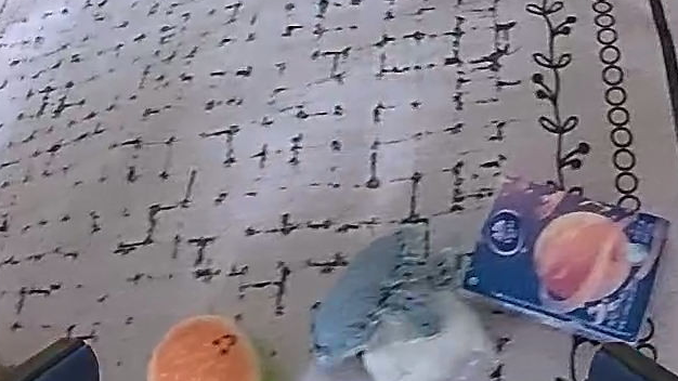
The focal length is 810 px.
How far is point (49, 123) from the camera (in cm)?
51.7
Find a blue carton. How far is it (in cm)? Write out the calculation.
Location: (560, 258)
Endpoints: (482, 232), (652, 285)
Size in the image = sqrt((652 - 482)^2 + (285 - 232)^2) = 178 px
Real size ≈ 6.8 cm
Distance from the camera = focal length * real size / size in the image = 810 * 6.8 / 178 = 30.9 cm
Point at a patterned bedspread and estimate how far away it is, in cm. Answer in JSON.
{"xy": [301, 33], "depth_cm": 45.4}
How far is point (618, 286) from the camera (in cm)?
28.4
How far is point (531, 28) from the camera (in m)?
0.40
